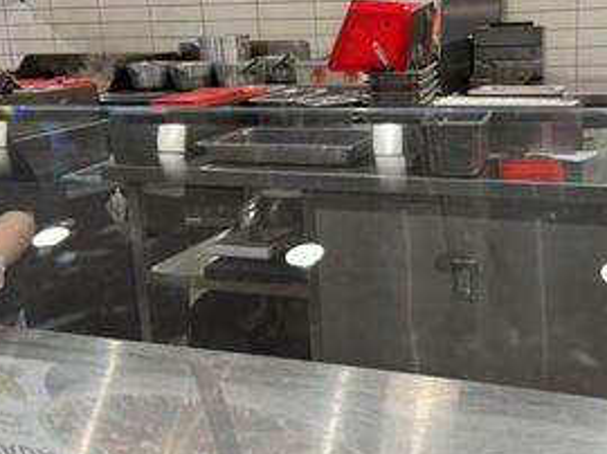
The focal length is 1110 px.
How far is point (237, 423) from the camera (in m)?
2.840
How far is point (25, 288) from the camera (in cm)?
345.5
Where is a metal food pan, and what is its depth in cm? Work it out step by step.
Location: (291, 147)
Opposite edges: (201, 144), (369, 144)
Span in the image = 369 - 201 = 168 px
Real span ~ 53.6 cm
Depth = focal length * real span / span in the image = 1110 * 53.6 / 168 = 354.1 cm
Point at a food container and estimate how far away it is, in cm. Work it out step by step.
Location: (455, 144)
Opposite edges: (426, 169), (491, 115)
Span in the image = sqrt((491 - 426)**2 + (169 - 115)**2) = 85 px
Real span ~ 25.9 cm
Depth = focal length * real span / span in the image = 1110 * 25.9 / 85 = 338.2 cm
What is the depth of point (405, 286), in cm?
348.9
